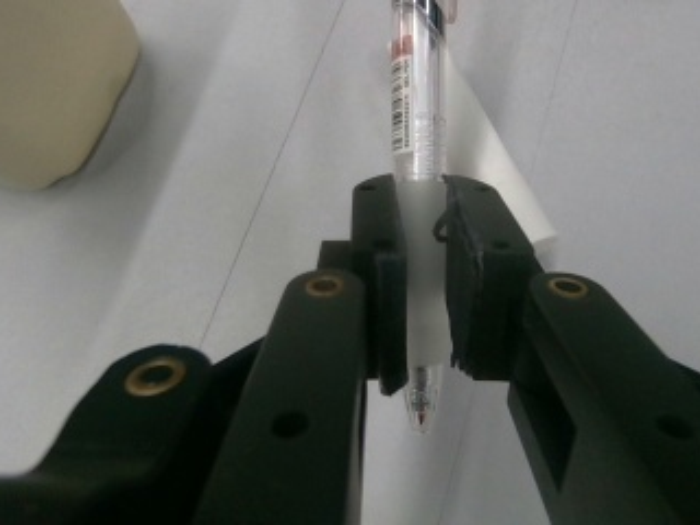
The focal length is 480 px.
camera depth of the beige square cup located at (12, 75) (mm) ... 147
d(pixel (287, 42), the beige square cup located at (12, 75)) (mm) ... 94
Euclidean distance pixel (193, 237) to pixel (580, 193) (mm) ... 140
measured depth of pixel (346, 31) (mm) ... 192
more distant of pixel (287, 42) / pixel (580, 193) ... pixel (287, 42)
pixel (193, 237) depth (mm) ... 177
